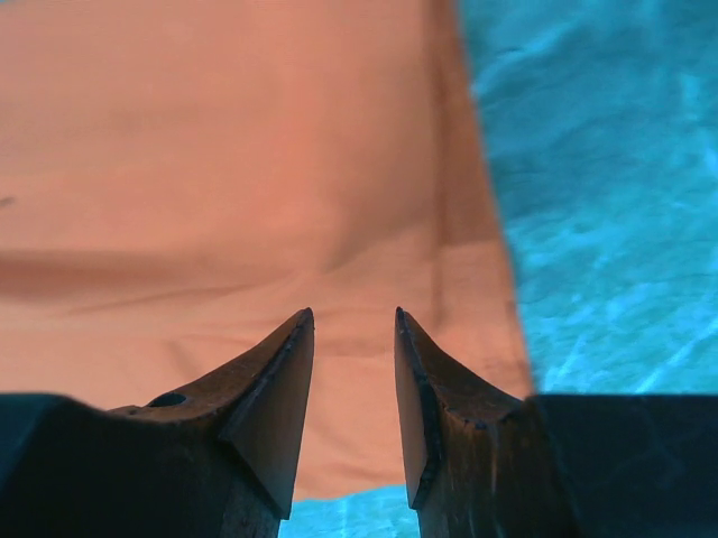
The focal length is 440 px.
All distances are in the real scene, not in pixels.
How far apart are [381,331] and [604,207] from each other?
10.3cm

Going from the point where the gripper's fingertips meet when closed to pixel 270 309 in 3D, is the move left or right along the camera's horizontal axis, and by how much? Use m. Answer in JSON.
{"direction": "left", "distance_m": 0.038}

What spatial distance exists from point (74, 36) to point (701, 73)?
0.19m

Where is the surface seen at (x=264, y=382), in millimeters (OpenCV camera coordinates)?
(-21, 23, 87)

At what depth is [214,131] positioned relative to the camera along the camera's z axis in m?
0.15

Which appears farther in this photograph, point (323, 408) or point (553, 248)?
point (323, 408)

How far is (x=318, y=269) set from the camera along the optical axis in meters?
0.18

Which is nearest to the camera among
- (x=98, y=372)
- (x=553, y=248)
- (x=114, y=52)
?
(x=114, y=52)

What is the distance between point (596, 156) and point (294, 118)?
103 millimetres

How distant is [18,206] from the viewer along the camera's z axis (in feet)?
0.56

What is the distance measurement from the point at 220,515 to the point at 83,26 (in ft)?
0.47

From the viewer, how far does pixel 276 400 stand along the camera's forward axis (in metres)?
0.10

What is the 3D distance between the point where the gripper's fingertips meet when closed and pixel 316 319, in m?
0.05

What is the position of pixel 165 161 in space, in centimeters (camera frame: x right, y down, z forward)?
(-7.2, -3.7, 15.7)

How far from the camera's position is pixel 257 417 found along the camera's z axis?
0.08 metres

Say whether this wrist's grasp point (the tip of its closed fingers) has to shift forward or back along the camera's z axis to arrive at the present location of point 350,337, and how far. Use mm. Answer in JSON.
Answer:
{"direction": "forward", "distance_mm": 54}

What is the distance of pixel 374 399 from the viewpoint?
0.23 meters

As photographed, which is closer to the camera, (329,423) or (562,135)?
(562,135)

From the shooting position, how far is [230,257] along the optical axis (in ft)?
0.59

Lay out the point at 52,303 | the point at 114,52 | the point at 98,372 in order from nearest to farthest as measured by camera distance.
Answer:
1. the point at 114,52
2. the point at 52,303
3. the point at 98,372

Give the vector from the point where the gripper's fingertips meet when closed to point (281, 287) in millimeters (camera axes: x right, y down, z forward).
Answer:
(-32, -10, 38)

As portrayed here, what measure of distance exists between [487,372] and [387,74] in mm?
144

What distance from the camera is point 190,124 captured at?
0.15m

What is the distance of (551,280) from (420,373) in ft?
0.36

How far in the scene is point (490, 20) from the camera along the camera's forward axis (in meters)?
0.13

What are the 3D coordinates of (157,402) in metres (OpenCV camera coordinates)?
(-0.036, 0.024, 0.076)

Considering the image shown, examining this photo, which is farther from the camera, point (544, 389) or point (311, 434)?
point (311, 434)
